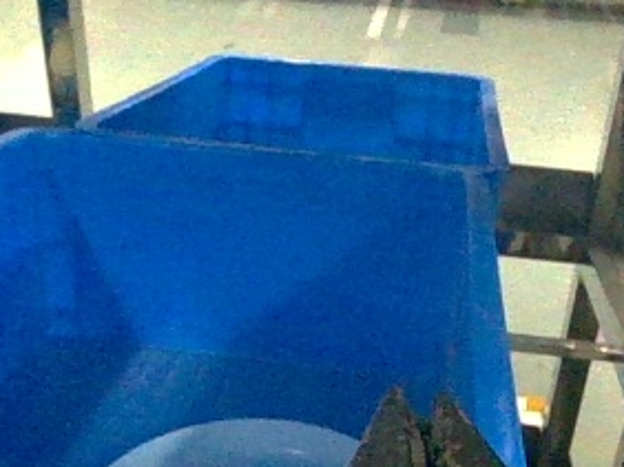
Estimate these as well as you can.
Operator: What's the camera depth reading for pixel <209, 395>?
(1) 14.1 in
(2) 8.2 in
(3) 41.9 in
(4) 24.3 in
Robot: 4
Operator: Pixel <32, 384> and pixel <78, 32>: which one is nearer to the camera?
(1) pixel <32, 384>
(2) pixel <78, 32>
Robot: 1
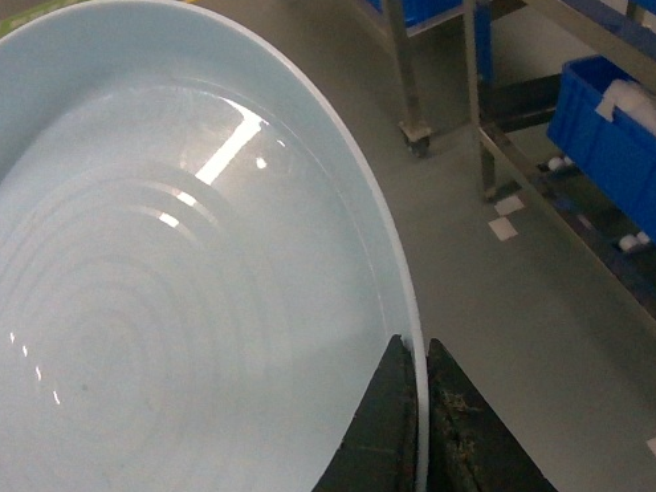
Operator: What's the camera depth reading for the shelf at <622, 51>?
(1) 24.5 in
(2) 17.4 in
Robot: 1
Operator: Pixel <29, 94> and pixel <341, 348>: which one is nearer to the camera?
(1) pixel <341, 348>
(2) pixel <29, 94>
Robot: 1
